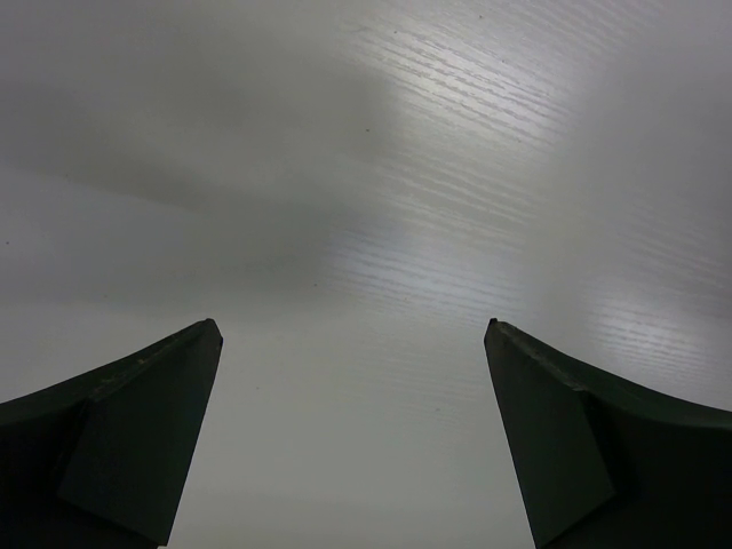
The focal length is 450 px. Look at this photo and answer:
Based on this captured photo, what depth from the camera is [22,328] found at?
0.20 metres

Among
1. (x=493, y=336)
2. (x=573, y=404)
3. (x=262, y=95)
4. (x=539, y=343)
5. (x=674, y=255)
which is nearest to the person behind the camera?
(x=573, y=404)

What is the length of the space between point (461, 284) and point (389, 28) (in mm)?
115

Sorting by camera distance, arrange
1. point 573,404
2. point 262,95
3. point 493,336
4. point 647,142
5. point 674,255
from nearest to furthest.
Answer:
1. point 573,404
2. point 493,336
3. point 262,95
4. point 647,142
5. point 674,255

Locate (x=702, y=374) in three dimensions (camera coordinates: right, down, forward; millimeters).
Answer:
(203, 61, 271)

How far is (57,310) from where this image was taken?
0.640 feet

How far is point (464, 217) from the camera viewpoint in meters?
0.20

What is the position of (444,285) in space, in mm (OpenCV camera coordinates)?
(35, 5, 215)

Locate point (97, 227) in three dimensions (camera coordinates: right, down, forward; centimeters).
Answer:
(-11.0, -1.9, 17.9)

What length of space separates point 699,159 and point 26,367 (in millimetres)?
323

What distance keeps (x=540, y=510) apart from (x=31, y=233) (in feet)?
0.67

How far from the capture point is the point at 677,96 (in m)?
0.18

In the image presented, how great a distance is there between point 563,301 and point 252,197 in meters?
0.16

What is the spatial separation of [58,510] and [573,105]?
203 mm

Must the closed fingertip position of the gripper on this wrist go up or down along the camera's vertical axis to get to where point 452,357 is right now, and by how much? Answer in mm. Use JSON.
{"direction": "down", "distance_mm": 25}

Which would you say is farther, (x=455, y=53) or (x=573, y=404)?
(x=455, y=53)

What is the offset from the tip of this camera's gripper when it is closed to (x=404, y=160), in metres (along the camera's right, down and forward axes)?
(0.021, -0.065, 0.034)

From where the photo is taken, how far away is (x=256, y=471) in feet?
0.86

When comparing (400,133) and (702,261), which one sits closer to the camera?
(400,133)

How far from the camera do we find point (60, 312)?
196mm

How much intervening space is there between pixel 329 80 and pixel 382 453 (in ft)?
0.68

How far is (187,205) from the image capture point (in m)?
0.18

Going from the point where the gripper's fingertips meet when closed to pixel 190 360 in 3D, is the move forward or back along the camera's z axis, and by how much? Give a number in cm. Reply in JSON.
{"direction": "back", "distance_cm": 2.1}

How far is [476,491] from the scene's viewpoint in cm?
30.0

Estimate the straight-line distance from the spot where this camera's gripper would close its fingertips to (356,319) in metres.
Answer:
0.07

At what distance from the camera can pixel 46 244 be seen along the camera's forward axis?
18.0 centimetres
